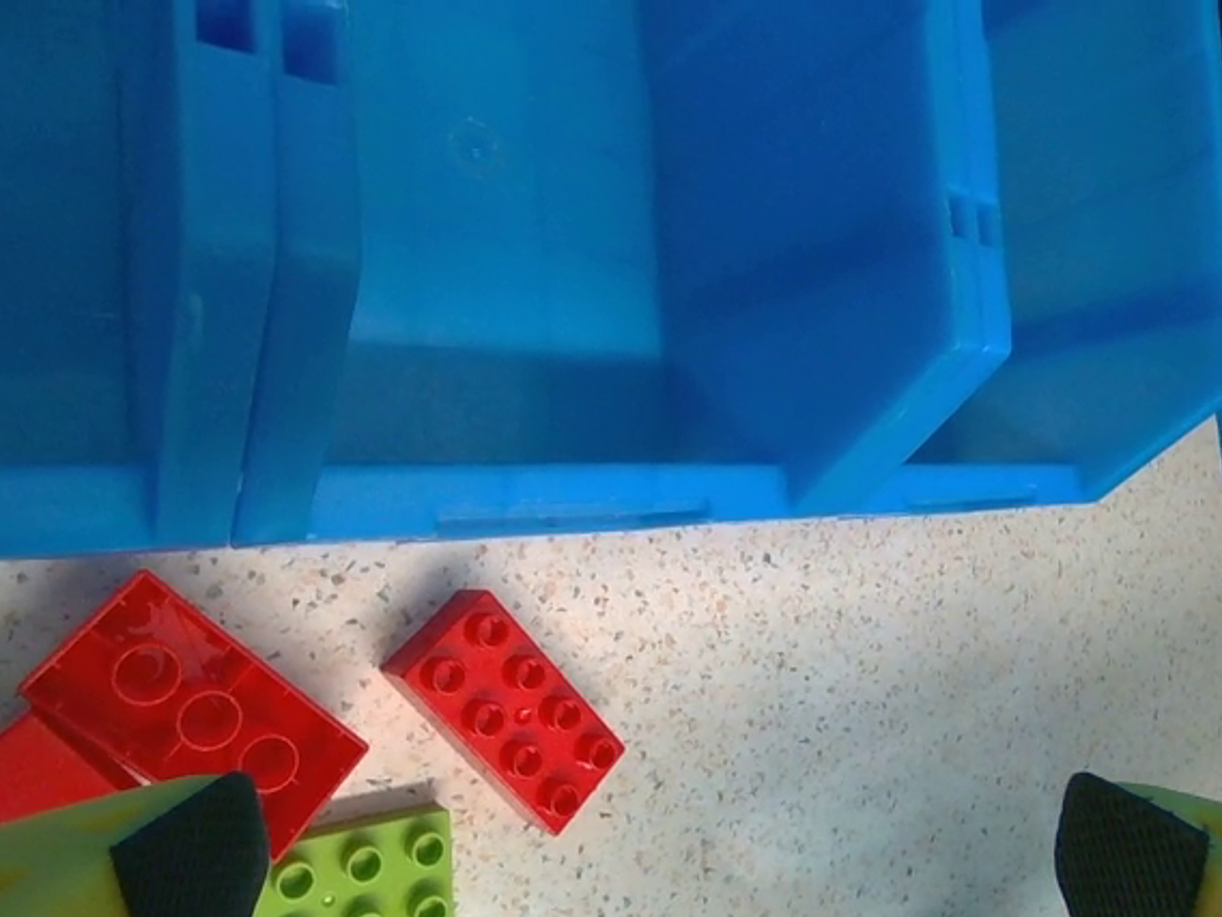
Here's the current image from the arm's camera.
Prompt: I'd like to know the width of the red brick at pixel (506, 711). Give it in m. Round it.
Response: 0.03

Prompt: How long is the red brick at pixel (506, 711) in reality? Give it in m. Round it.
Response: 0.07

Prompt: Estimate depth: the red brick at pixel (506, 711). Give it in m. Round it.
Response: 0.22

